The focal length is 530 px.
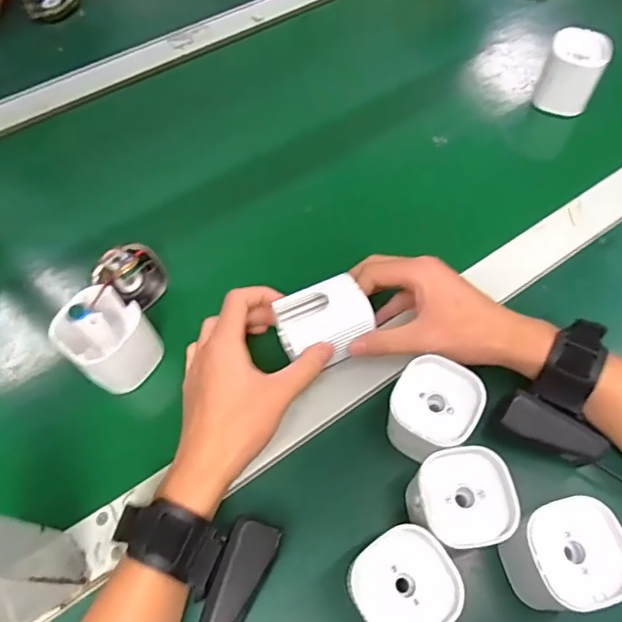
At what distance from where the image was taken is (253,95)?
663 mm

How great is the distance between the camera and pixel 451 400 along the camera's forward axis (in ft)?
1.127

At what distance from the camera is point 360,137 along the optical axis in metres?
0.682

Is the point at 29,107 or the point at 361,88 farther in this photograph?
the point at 361,88

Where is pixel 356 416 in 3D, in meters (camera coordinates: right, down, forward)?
(0.037, 0.083, 0.420)

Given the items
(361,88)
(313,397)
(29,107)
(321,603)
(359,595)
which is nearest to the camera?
(359,595)

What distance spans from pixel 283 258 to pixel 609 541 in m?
0.505

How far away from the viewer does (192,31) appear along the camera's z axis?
63.6cm

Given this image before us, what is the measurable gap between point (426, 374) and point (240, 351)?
125 mm

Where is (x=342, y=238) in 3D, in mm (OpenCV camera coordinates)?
(44, -98, 709)

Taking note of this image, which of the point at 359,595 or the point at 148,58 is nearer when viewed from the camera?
the point at 359,595

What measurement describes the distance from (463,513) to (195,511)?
0.159 meters

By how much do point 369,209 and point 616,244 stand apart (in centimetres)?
31.2

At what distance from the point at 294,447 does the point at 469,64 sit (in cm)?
50.1

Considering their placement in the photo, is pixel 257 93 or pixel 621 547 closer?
pixel 621 547

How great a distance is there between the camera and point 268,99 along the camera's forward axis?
66.6 cm

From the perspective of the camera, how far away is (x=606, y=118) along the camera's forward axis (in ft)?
2.220

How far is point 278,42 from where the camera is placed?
2.113ft

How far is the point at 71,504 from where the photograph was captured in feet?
1.257

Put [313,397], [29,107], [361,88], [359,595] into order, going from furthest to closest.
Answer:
[361,88], [29,107], [313,397], [359,595]

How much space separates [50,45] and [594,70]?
640 millimetres

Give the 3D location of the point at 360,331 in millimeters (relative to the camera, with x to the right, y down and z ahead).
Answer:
(37, 14, 385)

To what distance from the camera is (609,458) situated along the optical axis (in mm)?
371
